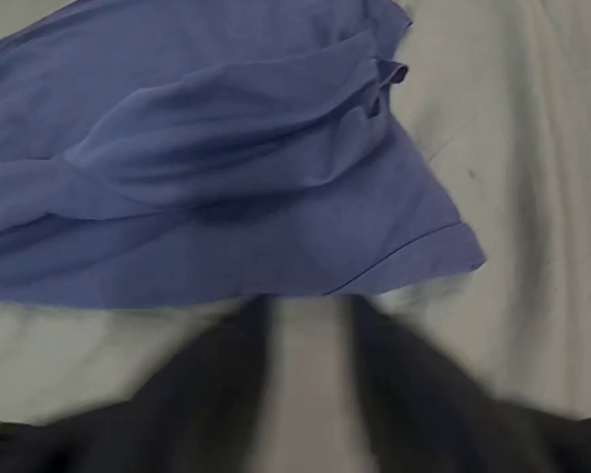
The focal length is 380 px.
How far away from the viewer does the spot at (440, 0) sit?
Depth: 23.3 cm.
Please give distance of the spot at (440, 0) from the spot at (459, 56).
Best guess: 6.3 cm.
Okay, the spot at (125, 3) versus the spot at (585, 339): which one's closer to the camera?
The spot at (585, 339).
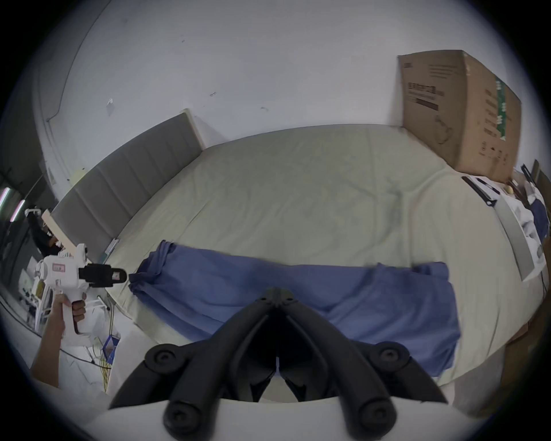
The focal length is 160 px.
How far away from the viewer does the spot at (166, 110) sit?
Depth: 97.1 cm.
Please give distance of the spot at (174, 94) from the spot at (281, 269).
Best guess: 147.2 cm.
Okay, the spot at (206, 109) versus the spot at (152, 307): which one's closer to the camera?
The spot at (152, 307).
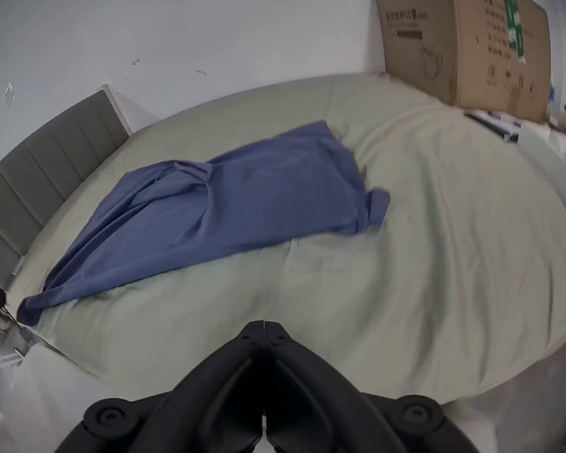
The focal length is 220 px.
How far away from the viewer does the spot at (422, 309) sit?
Depth: 16.2 cm.
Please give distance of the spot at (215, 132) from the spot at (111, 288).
Best guess: 48.2 cm.
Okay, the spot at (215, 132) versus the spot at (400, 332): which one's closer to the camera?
The spot at (400, 332).
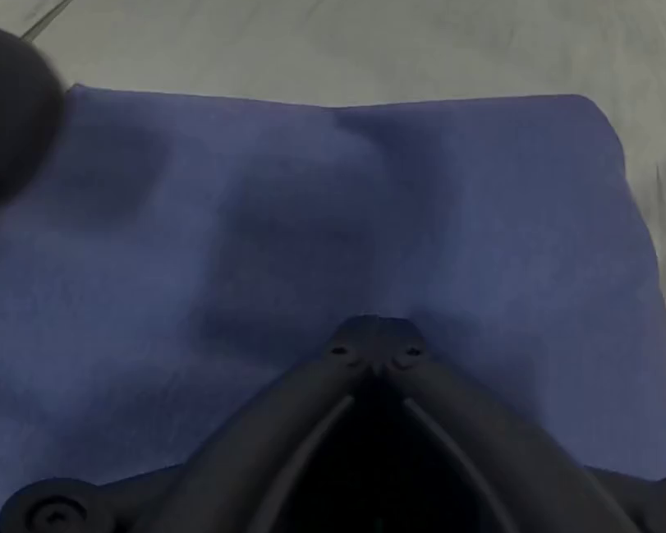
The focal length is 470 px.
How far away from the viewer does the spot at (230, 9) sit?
Depth: 25.0 cm.
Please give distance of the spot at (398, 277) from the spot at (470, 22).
Best guess: 14.5 cm.
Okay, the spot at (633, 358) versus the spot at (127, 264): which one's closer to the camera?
The spot at (633, 358).
